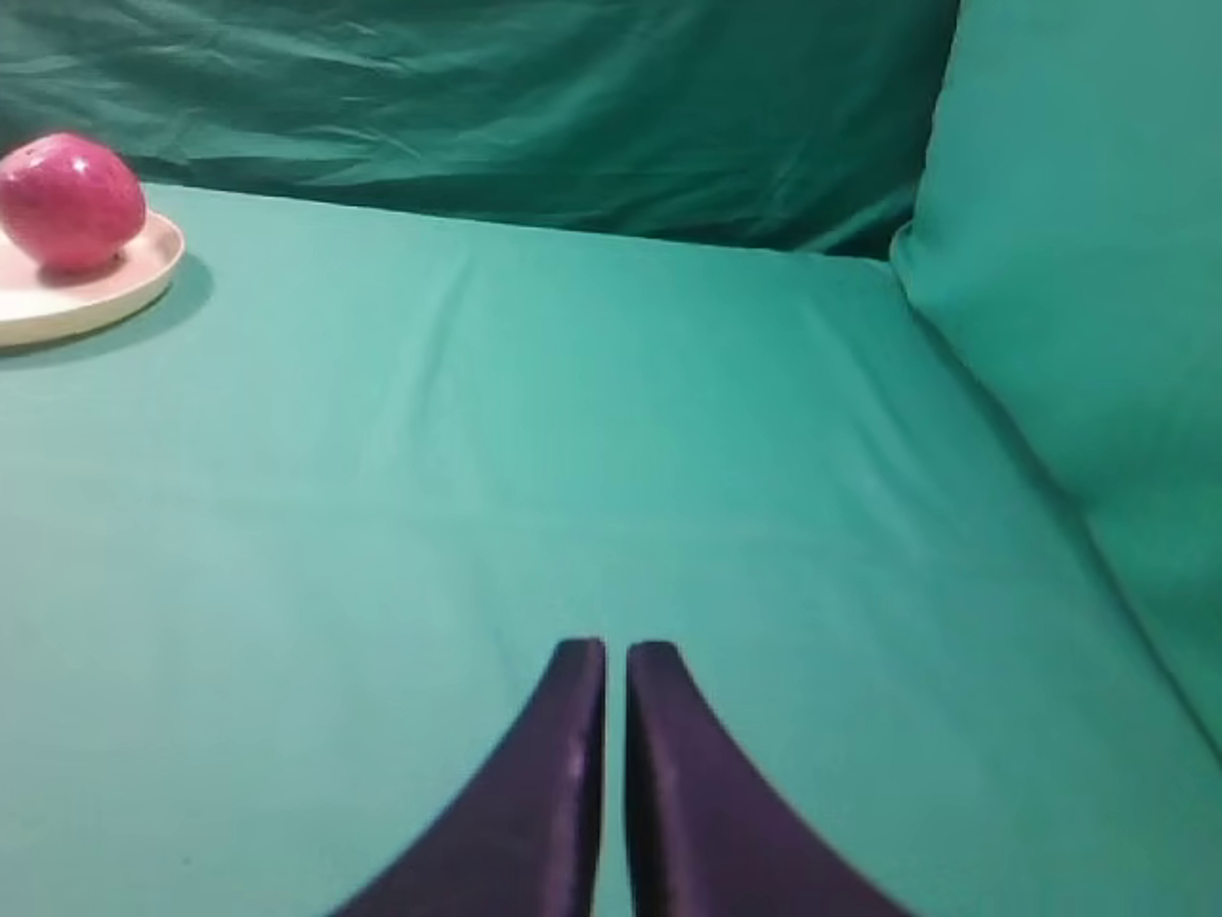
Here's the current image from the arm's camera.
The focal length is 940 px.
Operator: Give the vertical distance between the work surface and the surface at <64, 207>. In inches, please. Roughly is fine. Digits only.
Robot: 2
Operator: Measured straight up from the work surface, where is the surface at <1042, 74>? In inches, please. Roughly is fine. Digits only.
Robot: 7
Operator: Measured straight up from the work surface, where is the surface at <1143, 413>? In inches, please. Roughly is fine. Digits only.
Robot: 3
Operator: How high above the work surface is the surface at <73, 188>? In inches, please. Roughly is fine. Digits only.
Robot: 2
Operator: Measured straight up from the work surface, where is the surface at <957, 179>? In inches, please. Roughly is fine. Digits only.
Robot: 3
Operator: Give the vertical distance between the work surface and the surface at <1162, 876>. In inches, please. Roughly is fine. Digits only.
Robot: 0
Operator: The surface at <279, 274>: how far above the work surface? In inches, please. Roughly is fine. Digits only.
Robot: 0
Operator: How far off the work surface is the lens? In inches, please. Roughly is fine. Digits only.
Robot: 11
